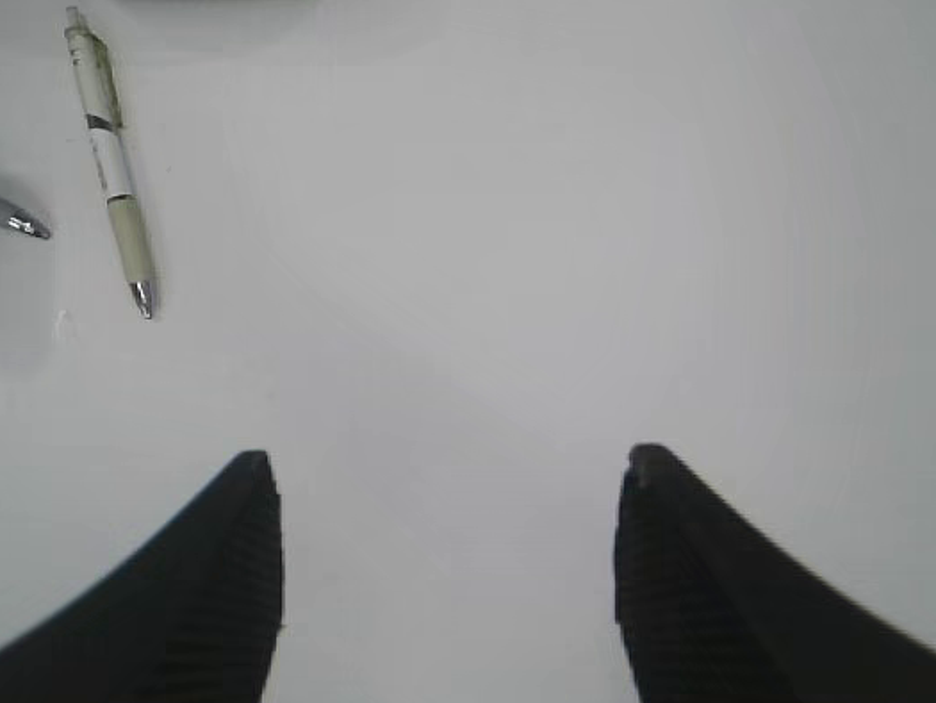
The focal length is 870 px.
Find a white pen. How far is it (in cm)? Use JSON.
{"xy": [88, 50], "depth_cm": 40.3}
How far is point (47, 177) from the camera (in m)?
0.400
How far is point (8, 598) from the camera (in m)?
0.370
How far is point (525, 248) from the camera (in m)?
0.419
